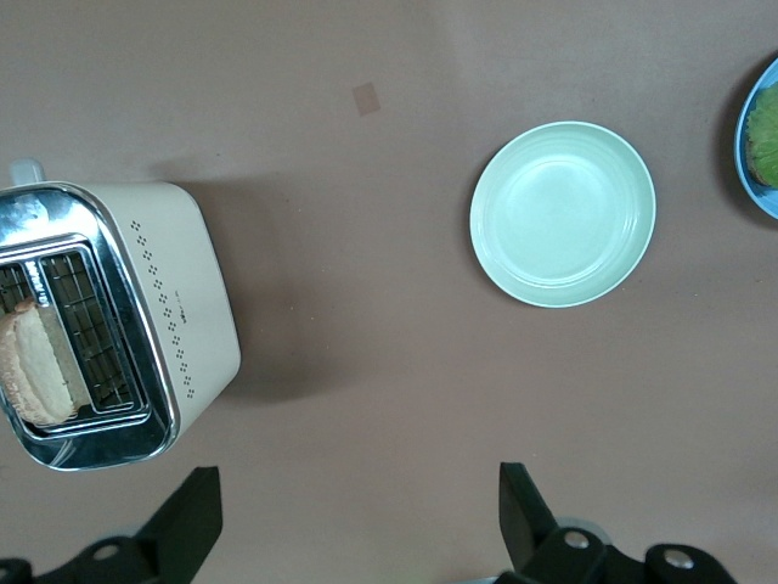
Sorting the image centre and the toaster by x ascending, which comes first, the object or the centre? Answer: the object
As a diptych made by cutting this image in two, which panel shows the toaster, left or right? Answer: left
